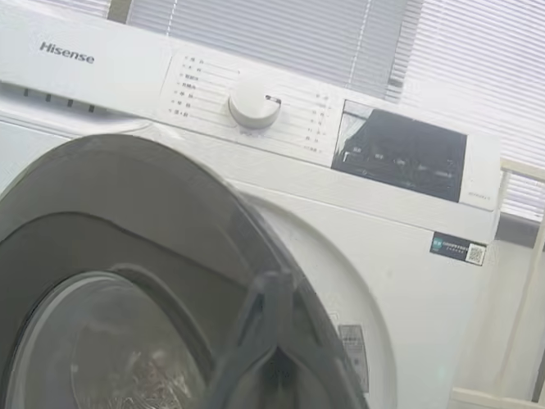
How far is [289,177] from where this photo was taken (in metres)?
0.42

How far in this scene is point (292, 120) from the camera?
1.403 ft

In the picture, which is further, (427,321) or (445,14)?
(445,14)

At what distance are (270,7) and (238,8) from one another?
9.9 cm

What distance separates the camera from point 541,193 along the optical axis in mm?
1135

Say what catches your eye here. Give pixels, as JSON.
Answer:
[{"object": "door", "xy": [12, 270]}]

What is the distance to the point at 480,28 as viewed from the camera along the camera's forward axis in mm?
1223

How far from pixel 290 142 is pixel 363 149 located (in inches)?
3.15

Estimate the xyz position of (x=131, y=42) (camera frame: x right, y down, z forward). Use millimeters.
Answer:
(-144, -167, 419)

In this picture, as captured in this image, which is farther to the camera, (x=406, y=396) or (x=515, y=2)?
(x=515, y=2)

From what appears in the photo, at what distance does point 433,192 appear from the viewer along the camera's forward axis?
439 millimetres

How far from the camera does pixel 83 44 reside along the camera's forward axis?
41.5 centimetres

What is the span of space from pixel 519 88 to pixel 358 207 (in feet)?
3.62

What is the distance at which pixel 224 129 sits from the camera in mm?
420

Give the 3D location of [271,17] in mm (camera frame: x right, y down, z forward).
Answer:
(-2, -568, 1225)

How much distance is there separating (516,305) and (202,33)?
4.191 feet

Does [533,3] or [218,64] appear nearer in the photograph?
[218,64]

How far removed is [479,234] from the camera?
441 millimetres
